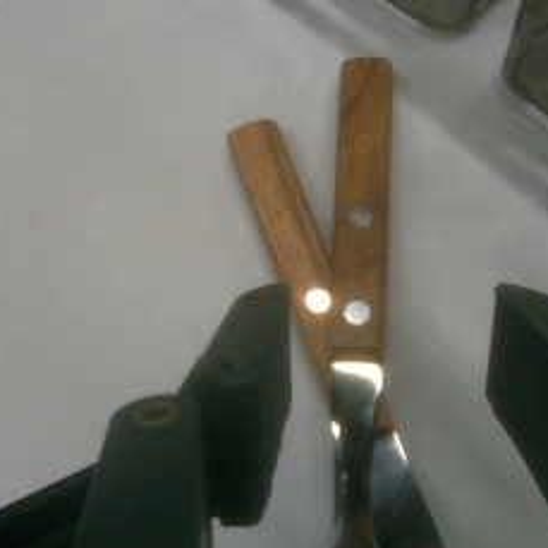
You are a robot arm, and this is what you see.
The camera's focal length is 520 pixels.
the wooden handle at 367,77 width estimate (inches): 0.5
